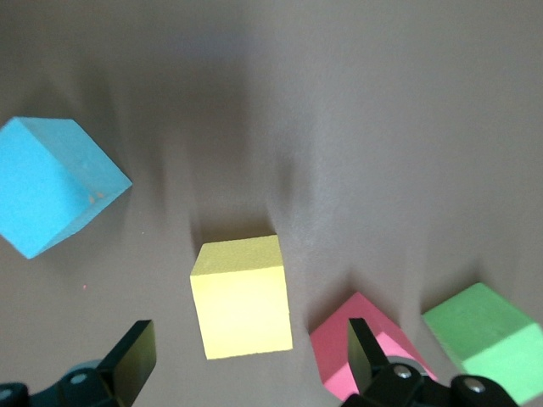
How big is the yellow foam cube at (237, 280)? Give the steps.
Real span ≈ 7.9 cm
Edges: (233, 241), (247, 353)
Span in the image = sqrt((247 - 233)^2 + (353 - 241)^2) = 113 px
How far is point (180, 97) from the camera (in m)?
0.23
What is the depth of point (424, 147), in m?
0.25
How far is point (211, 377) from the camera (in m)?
0.29
